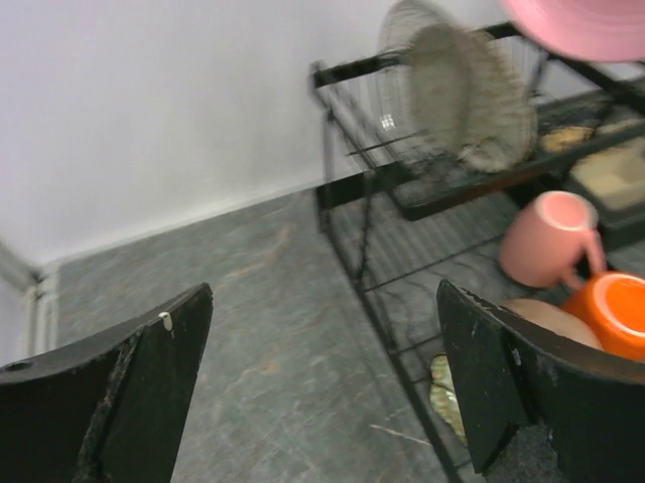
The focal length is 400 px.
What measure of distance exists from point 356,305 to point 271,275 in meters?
0.127

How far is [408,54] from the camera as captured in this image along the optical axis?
358 millimetres

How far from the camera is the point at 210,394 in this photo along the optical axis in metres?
0.464

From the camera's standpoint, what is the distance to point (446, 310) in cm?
13.7

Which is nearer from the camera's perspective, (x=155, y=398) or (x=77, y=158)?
(x=155, y=398)

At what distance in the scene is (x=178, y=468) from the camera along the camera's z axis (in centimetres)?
42.1

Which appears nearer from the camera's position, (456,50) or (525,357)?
(525,357)

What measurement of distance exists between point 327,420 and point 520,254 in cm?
30.0

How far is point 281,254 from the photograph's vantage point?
577 mm

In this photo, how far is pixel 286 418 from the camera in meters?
0.446

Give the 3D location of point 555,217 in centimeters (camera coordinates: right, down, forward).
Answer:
(24.9, -2.8, 42.9)

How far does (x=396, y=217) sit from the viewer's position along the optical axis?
1.964 feet

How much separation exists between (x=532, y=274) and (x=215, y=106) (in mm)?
456

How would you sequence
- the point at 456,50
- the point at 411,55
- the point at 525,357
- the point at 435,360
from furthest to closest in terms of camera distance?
the point at 435,360
the point at 411,55
the point at 456,50
the point at 525,357

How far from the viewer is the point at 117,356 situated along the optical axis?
84 millimetres

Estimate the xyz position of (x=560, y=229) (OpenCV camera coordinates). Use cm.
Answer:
(25.0, -1.4, 42.1)

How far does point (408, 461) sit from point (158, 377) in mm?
388
